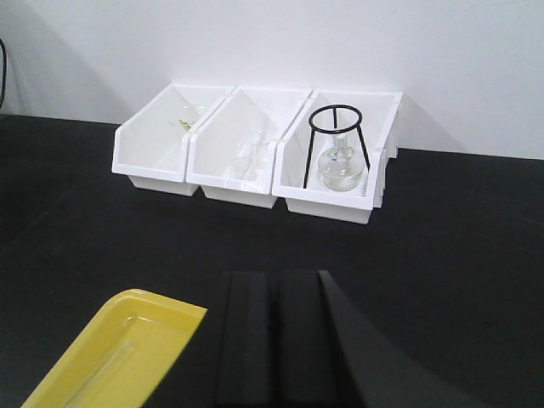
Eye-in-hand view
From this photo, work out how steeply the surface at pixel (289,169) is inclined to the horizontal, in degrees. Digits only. 82
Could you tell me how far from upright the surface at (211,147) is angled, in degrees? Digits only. 6
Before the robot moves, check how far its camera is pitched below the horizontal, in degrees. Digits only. 40
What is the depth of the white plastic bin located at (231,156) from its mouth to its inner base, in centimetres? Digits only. 10
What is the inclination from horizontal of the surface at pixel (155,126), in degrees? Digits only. 83
